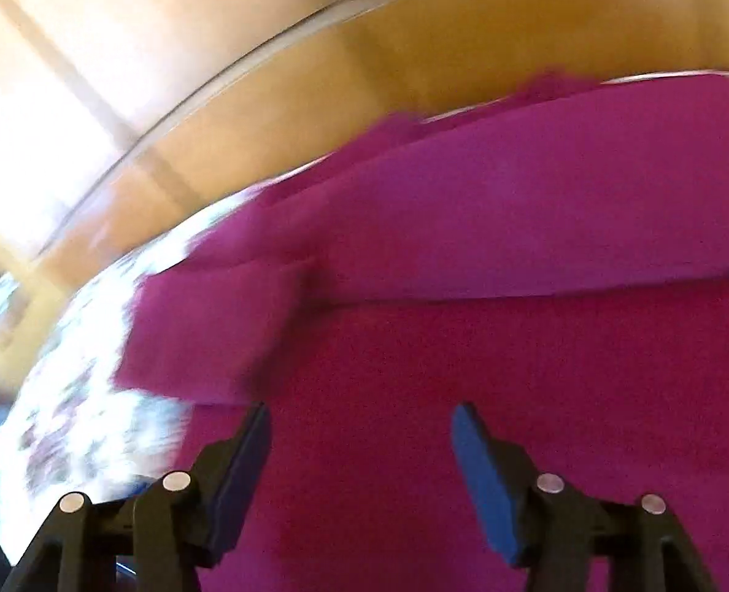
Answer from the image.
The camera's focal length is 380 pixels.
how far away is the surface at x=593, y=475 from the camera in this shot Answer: Roughly 4.1 in from the viewpoint.
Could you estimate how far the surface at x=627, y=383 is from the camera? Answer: 4.6 in from the camera.
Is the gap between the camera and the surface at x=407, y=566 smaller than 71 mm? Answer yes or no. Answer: no
